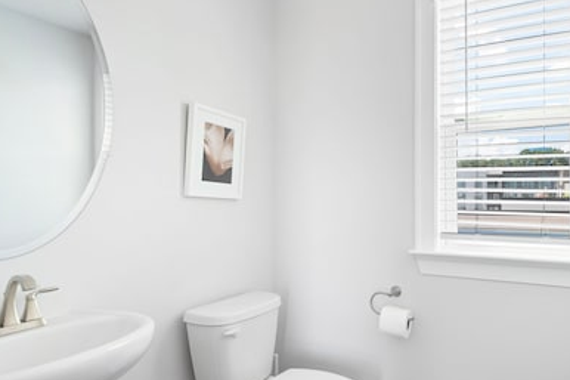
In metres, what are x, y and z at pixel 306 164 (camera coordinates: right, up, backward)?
(0.12, 0.13, -2.12)

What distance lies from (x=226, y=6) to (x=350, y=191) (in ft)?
3.44

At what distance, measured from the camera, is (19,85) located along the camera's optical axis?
4.34ft

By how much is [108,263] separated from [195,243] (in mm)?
389

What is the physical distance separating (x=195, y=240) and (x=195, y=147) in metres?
0.40

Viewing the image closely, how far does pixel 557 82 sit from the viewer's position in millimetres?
1454

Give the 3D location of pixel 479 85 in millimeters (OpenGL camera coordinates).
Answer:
(839, 450, -1644)

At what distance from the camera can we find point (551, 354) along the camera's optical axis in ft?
4.63

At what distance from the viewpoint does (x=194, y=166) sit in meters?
1.76

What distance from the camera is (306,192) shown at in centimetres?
211

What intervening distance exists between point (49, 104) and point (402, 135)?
1341 millimetres

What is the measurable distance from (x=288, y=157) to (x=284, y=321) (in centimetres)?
88

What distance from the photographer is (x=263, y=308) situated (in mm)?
1752

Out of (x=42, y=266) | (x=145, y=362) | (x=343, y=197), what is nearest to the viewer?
(x=42, y=266)

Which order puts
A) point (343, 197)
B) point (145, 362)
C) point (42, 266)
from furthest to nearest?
point (343, 197)
point (145, 362)
point (42, 266)

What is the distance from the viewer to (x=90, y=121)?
1.46 meters

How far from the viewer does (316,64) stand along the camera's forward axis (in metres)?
2.09

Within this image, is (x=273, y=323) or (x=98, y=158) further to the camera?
(x=273, y=323)

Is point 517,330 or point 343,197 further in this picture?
point 343,197

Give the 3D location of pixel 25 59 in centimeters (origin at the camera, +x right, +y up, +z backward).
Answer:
(-76, 39, -134)

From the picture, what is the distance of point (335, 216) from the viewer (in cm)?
200

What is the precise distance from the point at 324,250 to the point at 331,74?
89 cm
